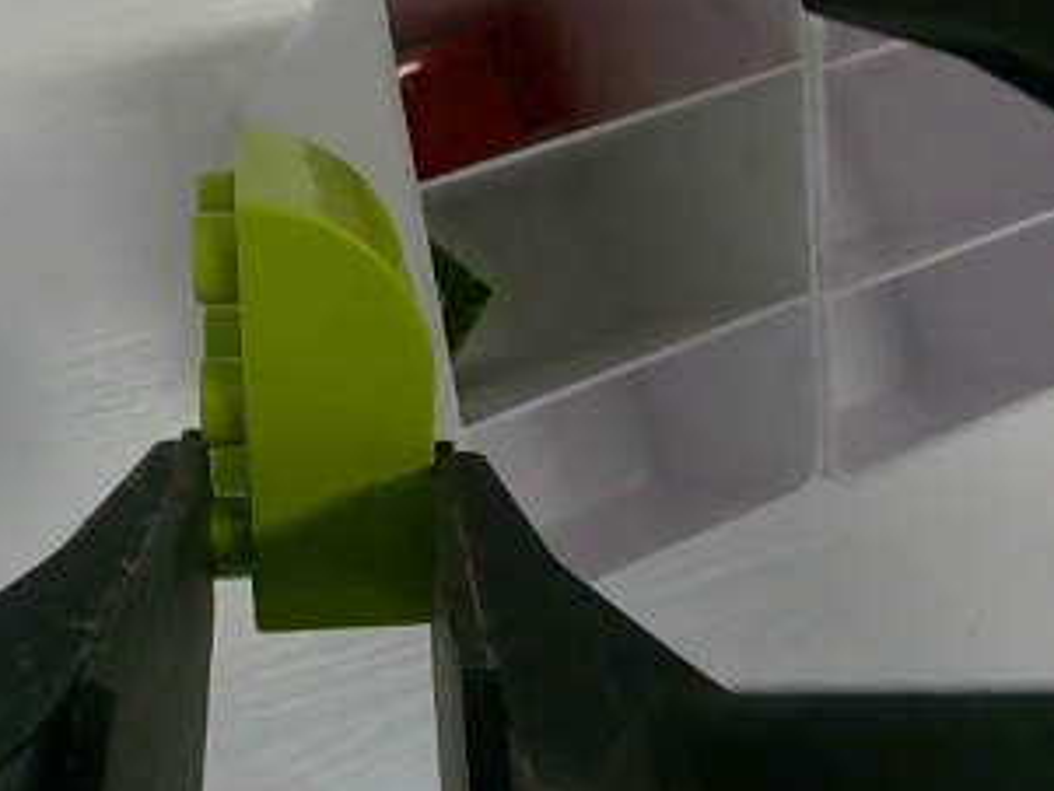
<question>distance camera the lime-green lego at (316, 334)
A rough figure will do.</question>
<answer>~0.14 m</answer>
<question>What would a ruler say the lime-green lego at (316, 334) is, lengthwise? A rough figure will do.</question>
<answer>~0.05 m</answer>
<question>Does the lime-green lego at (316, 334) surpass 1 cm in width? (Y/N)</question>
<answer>Y</answer>
